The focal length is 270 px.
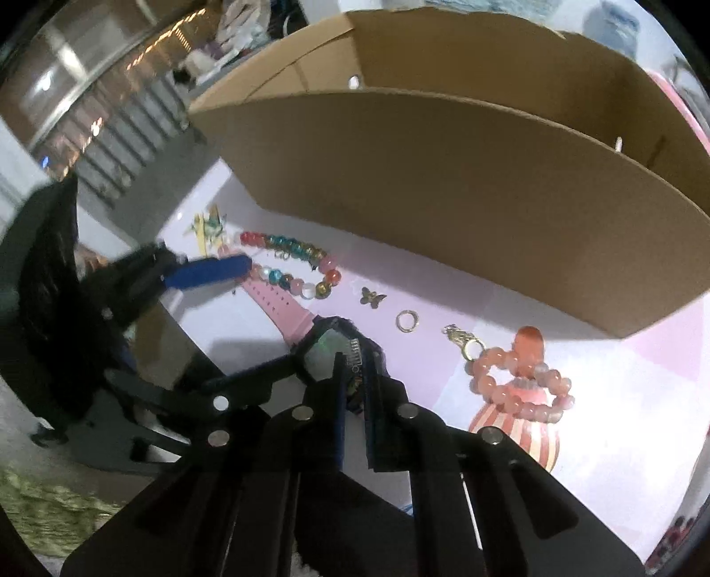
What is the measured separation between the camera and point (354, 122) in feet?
0.27

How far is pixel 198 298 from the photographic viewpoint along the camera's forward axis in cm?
19.7

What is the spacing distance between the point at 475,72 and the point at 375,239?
0.20 meters

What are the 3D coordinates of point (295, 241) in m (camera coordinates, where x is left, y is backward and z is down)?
(0.040, -0.189, -0.036)

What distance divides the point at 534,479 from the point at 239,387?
11.9cm

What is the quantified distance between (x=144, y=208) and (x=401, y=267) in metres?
1.79

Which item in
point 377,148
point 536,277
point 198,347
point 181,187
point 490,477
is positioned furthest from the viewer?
point 181,187

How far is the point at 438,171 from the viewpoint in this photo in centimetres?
8.6

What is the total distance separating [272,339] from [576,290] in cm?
17.3

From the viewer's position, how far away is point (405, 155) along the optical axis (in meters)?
0.09

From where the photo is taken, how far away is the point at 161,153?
1.55 meters

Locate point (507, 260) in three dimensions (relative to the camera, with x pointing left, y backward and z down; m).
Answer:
(-0.073, -0.113, -0.015)

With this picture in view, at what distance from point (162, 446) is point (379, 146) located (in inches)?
5.83

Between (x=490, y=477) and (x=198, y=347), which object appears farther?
(x=198, y=347)

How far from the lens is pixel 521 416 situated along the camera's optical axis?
109 mm

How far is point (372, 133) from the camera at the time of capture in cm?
8.3

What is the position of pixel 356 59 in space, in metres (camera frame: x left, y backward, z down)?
(-0.004, -0.209, -0.245)

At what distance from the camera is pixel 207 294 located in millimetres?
196

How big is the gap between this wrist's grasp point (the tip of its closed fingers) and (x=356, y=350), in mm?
9

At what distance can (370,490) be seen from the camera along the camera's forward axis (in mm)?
117

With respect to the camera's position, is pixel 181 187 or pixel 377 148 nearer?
pixel 377 148

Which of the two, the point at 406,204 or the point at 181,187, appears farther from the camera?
the point at 181,187

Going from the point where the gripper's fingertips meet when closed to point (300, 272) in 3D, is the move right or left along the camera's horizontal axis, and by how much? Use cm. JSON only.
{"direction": "left", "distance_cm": 3.6}

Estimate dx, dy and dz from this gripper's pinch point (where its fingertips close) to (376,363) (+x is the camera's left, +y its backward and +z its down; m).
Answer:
(-0.010, 0.008, -0.004)

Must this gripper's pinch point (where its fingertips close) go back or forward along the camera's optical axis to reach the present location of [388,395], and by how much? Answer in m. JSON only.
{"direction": "back", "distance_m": 0.036}

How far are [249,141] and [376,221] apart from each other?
0.269ft

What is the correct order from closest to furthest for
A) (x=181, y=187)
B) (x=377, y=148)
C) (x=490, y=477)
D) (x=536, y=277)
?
(x=490, y=477)
(x=377, y=148)
(x=536, y=277)
(x=181, y=187)
